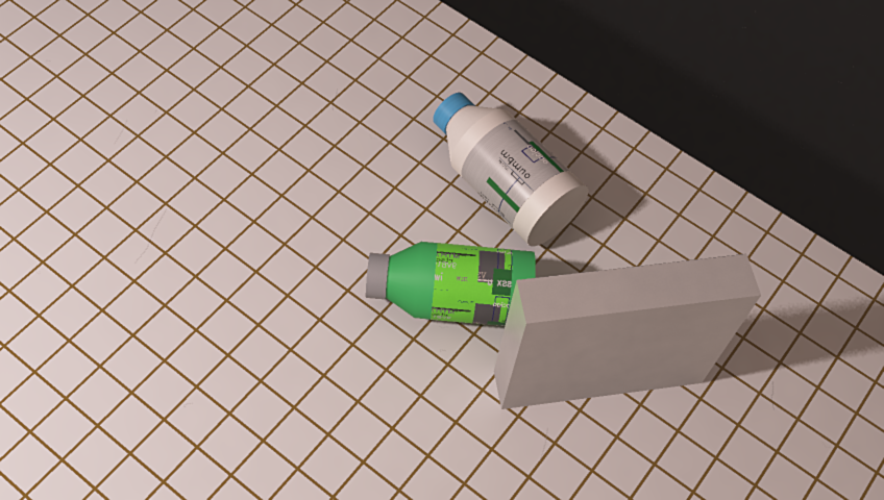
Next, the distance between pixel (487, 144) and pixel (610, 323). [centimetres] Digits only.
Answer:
18.4
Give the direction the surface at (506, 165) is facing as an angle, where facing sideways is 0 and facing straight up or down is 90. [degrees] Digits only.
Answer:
61
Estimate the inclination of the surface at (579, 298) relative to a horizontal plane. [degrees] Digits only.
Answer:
0
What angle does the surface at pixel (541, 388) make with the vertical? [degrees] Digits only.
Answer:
0
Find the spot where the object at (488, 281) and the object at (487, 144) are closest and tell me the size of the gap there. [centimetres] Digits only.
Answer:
1.3
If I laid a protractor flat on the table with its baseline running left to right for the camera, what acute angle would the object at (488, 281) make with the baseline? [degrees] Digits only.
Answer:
4
